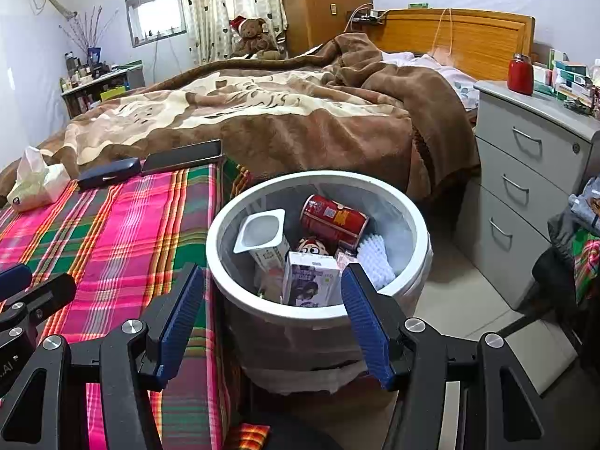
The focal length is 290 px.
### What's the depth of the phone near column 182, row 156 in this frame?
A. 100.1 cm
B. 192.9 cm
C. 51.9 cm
C

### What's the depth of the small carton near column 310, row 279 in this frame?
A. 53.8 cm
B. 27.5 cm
B

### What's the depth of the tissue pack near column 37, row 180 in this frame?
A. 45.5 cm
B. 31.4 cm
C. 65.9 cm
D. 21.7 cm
A

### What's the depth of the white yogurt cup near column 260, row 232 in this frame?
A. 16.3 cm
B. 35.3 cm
B

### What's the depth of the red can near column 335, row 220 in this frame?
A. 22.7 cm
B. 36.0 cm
B

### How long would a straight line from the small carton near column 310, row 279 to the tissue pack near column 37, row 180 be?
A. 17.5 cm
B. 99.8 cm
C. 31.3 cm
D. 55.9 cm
D

